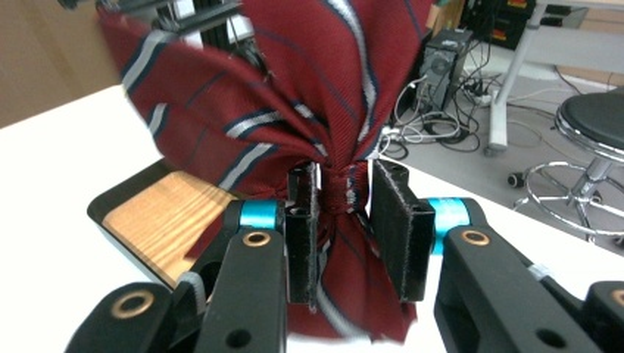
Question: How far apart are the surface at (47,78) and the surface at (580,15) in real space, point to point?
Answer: Approx. 9.2 feet

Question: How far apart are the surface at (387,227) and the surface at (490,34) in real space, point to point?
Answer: Approx. 9.2 feet

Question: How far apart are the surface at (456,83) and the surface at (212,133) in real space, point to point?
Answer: Approx. 5.8 feet

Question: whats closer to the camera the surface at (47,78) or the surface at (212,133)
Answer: The surface at (212,133)

